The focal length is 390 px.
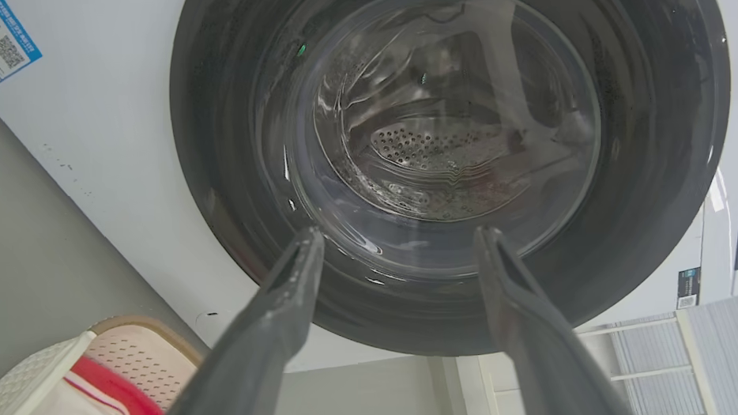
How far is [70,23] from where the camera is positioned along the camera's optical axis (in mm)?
406

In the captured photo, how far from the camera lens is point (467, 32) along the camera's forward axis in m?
0.352

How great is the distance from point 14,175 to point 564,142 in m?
0.634

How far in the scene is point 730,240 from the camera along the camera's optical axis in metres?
0.394

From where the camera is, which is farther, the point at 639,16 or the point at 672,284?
the point at 672,284

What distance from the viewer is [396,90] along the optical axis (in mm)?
420

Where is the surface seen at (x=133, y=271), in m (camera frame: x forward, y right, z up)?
(0.593, -0.341, -0.094)

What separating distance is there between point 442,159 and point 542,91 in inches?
5.25

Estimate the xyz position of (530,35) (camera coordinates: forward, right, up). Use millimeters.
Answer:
(327, 140, 149)

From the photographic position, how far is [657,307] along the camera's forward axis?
43.9 cm

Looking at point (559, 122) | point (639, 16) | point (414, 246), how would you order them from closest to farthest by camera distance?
1. point (639, 16)
2. point (559, 122)
3. point (414, 246)

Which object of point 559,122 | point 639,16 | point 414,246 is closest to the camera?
point 639,16

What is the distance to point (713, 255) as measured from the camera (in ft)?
1.321

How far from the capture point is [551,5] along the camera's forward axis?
0.298 meters

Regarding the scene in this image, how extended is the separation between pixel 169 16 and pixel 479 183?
35.8cm

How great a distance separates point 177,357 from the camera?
46.6 centimetres

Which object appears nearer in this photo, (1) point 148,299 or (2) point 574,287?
(2) point 574,287

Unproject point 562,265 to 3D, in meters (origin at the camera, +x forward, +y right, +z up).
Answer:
(0.403, 0.211, -0.064)

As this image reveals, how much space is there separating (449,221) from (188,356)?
34.8 cm

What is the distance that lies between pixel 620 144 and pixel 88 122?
56.1 cm

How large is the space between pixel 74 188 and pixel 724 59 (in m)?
0.703

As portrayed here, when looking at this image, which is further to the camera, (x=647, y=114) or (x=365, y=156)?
(x=365, y=156)

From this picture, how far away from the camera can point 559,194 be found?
1.302ft
